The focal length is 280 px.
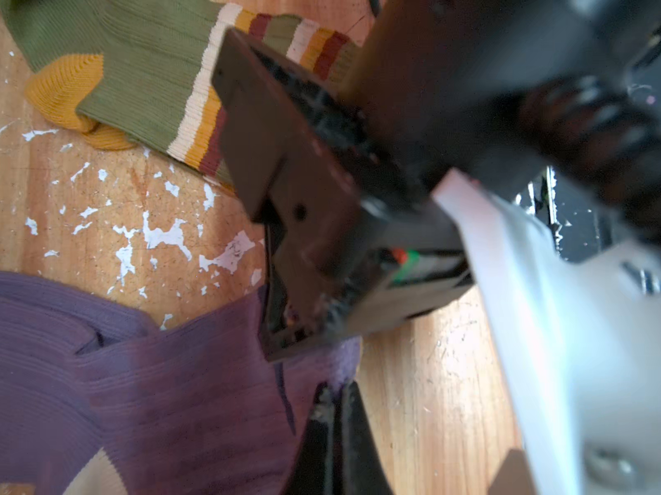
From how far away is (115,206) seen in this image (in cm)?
16.1

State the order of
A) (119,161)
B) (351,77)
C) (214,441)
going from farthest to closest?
(119,161) → (214,441) → (351,77)

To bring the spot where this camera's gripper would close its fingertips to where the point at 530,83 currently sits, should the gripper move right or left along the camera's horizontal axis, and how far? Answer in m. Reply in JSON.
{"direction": "right", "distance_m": 0.035}

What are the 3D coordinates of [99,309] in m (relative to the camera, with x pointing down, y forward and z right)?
(0.031, 0.151, -0.123)

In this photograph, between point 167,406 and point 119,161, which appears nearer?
point 167,406

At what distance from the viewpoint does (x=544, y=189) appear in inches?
5.84

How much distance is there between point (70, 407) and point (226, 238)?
11.2 cm

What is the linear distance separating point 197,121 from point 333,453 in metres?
0.157

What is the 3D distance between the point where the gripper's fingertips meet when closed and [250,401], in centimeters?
6.0

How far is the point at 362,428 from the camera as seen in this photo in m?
0.074

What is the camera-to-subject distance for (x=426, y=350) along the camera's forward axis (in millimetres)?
144

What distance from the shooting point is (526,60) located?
46 mm

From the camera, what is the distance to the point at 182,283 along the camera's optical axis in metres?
0.156

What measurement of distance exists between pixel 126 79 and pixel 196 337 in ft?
0.450

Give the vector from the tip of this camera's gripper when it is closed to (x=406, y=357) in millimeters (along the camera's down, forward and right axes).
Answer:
(5, 49, 39)

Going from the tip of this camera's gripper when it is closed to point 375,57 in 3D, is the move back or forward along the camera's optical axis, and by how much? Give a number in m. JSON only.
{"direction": "back", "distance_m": 0.036}

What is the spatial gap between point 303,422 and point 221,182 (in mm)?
119

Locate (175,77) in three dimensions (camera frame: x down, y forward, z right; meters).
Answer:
(-0.089, 0.154, -0.087)

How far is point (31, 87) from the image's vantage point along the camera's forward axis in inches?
5.78

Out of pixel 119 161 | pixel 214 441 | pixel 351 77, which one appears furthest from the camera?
pixel 119 161

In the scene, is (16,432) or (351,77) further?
(16,432)

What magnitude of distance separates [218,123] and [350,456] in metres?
0.153

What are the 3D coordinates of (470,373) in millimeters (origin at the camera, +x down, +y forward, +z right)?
(60, 142, 71)

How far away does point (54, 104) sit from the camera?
0.487ft

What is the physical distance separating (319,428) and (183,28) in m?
0.193

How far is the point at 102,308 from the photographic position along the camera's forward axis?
151 mm

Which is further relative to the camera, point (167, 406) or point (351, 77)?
point (167, 406)
